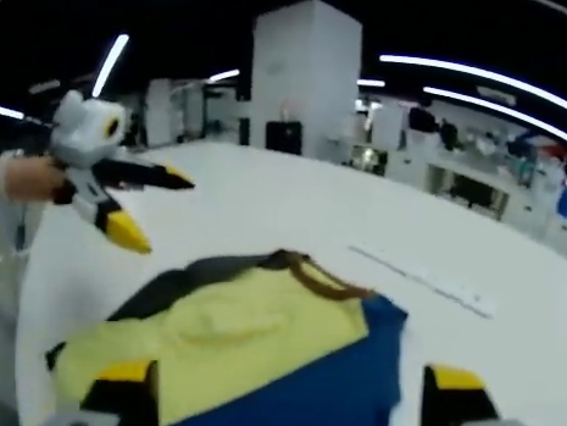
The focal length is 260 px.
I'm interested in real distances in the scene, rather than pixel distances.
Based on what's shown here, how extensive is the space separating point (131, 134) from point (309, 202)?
5.70 metres

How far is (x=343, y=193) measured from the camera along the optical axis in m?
0.78

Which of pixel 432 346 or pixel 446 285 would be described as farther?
pixel 446 285

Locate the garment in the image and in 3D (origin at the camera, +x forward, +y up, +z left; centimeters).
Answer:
(250, 358), at (22.5, -14.3, 3.3)

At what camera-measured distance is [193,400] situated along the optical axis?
0.17 metres

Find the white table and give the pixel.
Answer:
(520,333)

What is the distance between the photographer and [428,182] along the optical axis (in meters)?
2.12

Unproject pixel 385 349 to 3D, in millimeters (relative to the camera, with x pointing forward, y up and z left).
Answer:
(233, -145, -112)

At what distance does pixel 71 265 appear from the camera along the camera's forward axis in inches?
13.70

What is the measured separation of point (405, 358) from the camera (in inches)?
9.06

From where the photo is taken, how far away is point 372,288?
350 millimetres

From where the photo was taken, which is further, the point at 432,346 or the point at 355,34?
the point at 355,34

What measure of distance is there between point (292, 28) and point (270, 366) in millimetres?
3342

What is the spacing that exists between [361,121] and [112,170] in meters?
2.60

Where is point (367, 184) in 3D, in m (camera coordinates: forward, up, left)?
(0.909, 0.108, -0.308)

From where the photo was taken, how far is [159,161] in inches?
47.30

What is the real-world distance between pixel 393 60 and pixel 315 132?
9.716 feet

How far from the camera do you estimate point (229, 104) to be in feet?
17.61

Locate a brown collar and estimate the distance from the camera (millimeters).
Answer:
(317, 276), 361 millimeters

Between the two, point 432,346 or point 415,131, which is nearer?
point 432,346
